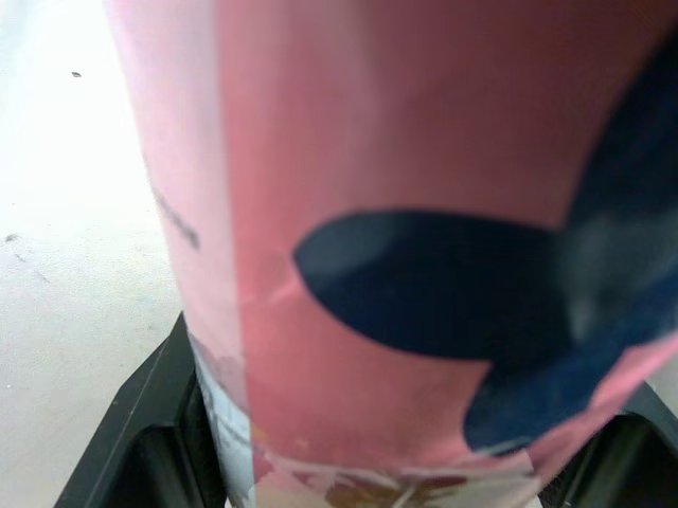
in the picture how much farther away the spot at (88,143) is than the spot at (211,80)
(in inches) 3.0 inches
How much is the distance from the spot at (322,83) to the spot at (88,143)? (in inches) 4.3 inches
How far is the spot at (70,302) from where the picture was taken? (in inches) 4.4 inches
Find the distance between the spot at (67,158) and the camera. (in inches) 4.8 inches
Compute the norm of the vector from the spot at (211,80) to the spot at (67,158). (in inches) 3.9 inches
